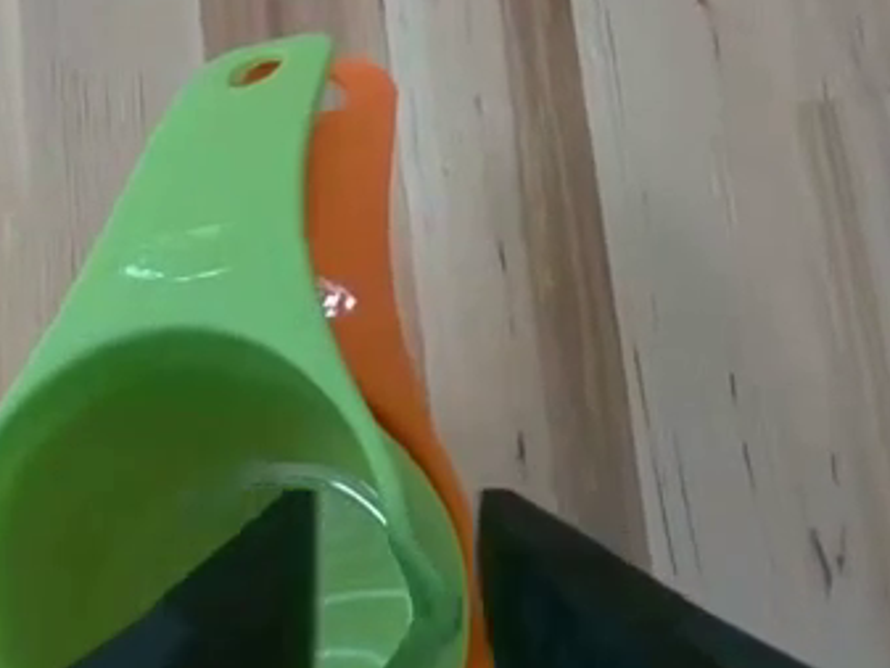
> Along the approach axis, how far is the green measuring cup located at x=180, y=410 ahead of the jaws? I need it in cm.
2.3
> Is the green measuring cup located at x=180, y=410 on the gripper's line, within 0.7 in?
nope
